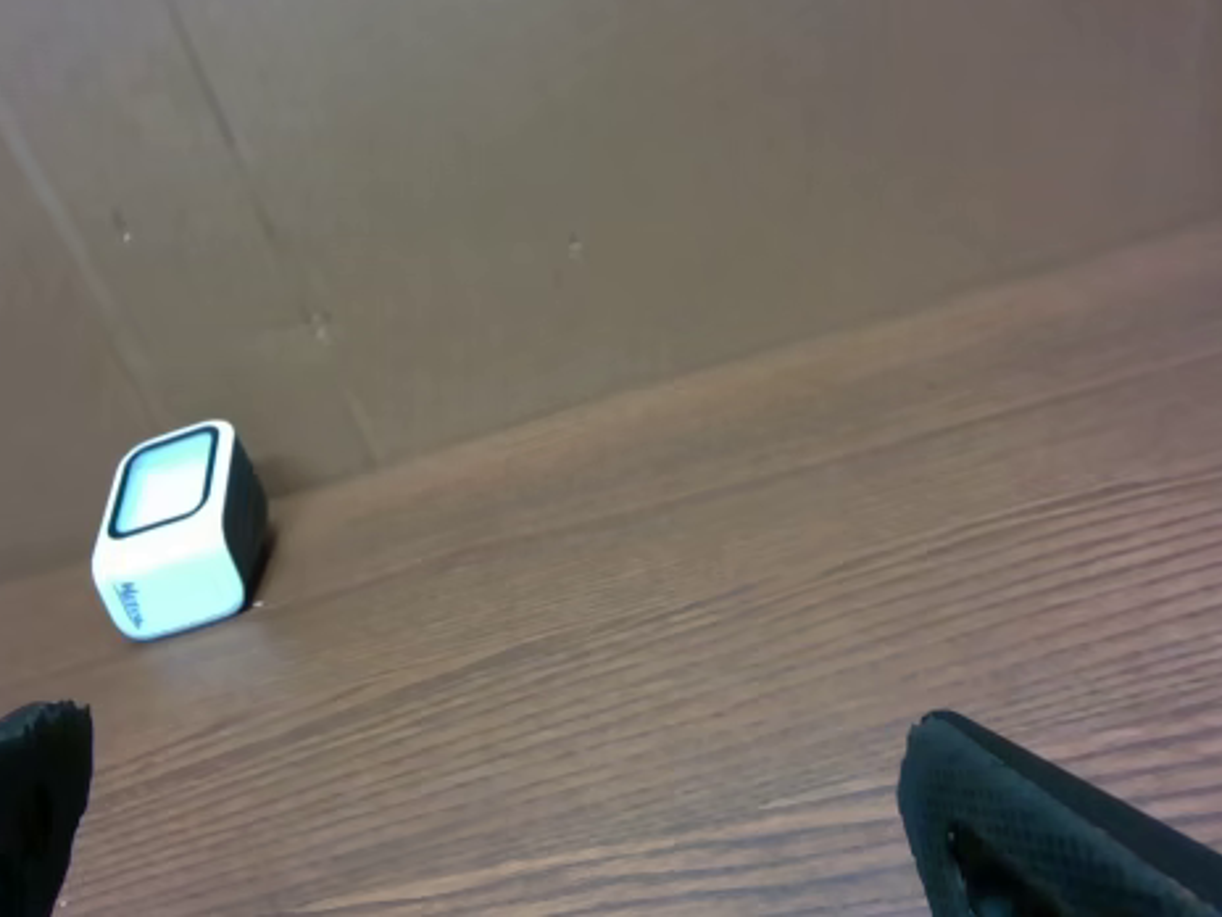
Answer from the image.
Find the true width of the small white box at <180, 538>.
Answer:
4.4 in
